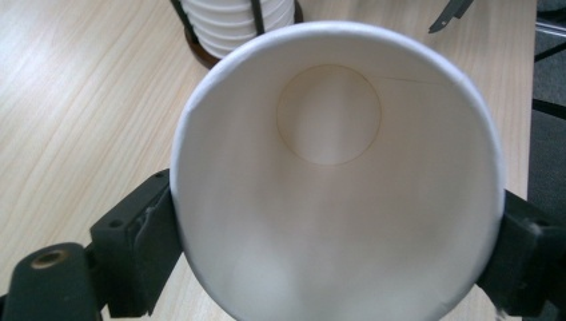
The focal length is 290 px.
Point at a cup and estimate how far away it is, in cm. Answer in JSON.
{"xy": [338, 186], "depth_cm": 13.3}
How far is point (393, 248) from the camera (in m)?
0.096
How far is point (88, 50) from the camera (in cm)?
26.0
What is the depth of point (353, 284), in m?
0.093
